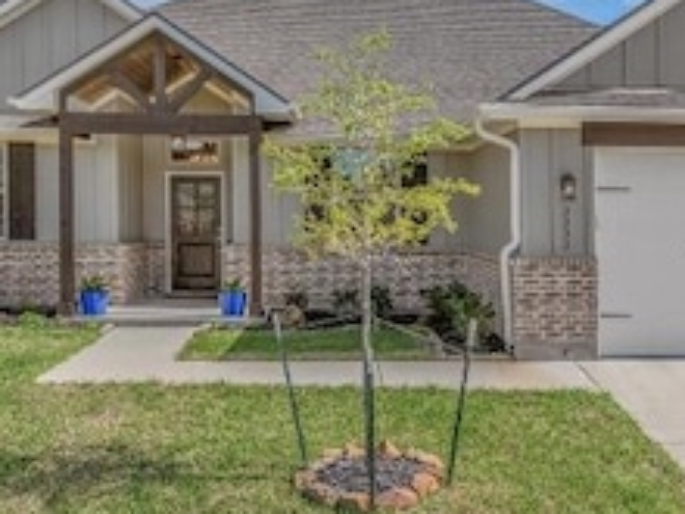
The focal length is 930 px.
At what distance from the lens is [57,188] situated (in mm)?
14698

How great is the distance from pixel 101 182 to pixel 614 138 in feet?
26.2

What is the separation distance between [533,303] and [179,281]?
7.13 metres

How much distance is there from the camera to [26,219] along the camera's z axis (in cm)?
1492

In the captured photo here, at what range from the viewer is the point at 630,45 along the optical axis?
10.3 m

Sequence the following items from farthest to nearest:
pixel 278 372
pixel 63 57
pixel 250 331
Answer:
pixel 63 57
pixel 250 331
pixel 278 372

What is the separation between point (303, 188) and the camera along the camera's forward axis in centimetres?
665

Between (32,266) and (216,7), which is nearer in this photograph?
(32,266)

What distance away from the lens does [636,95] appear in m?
10.2

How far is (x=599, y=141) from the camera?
399 inches

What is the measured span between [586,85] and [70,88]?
7.24 meters

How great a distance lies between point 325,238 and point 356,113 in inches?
36.8

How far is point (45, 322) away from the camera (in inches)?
529

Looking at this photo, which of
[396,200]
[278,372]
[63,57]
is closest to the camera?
[396,200]

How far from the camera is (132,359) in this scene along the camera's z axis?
10.7 meters

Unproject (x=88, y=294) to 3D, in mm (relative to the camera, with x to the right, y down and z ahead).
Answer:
(-3464, 482, 13722)

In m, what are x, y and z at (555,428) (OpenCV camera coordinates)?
(1.75, 1.38, 7.53)

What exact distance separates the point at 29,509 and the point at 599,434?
13.4ft

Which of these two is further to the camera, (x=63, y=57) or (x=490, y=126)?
(x=63, y=57)

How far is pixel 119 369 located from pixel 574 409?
4.77 m

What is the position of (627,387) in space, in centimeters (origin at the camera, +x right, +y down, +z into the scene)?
(280, 127, 894)

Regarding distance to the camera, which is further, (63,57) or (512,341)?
(63,57)

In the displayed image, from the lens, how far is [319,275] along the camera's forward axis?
45.9 ft
